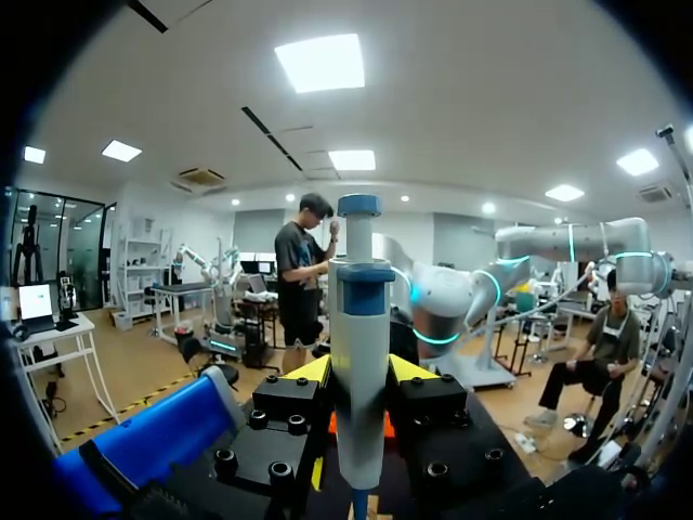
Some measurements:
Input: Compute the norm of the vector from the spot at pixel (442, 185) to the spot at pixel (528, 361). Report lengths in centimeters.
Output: 309.5 centimeters
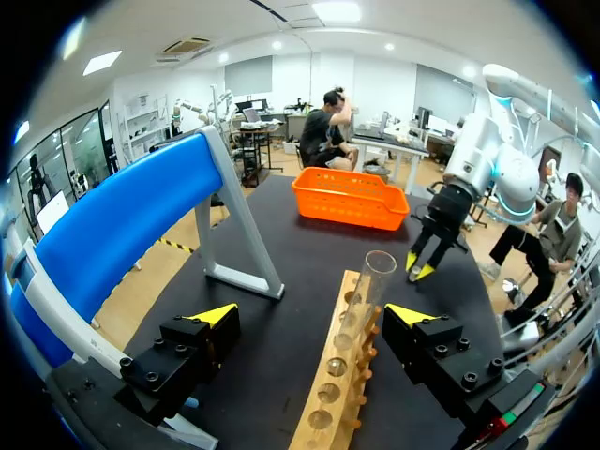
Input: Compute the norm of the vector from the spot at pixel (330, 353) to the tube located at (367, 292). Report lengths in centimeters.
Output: 10.2 centimeters
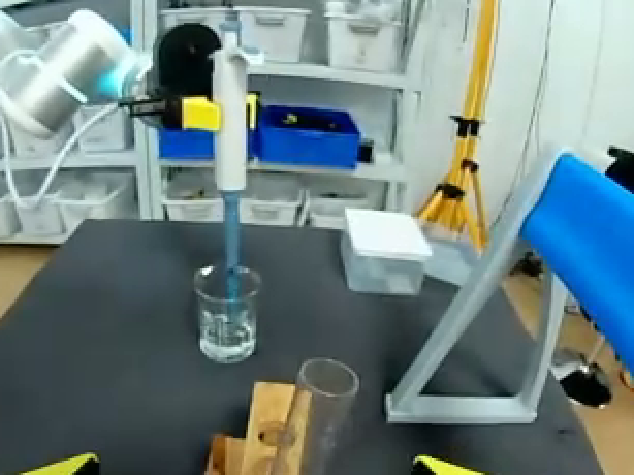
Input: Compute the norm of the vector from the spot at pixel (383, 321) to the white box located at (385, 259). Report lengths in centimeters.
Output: 8.2 centimeters
